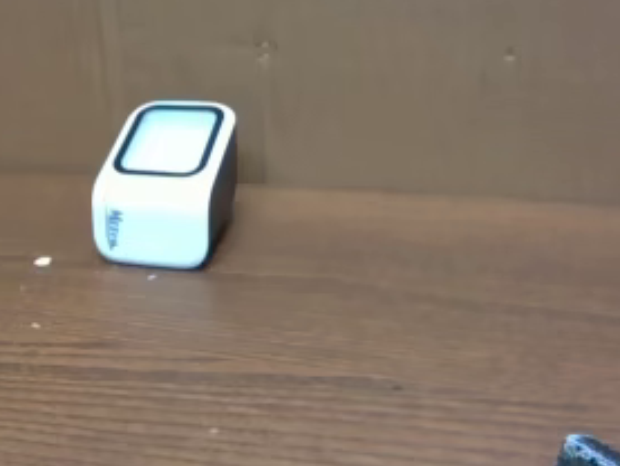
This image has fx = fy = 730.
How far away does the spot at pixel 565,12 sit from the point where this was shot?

57.5 centimetres

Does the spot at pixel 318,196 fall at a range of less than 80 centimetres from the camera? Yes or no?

yes

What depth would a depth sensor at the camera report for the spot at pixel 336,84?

62.6 centimetres

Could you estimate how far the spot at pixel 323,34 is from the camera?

60.9 centimetres

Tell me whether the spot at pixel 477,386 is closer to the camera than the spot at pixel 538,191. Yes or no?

yes

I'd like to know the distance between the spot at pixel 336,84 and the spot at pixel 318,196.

9.7 centimetres

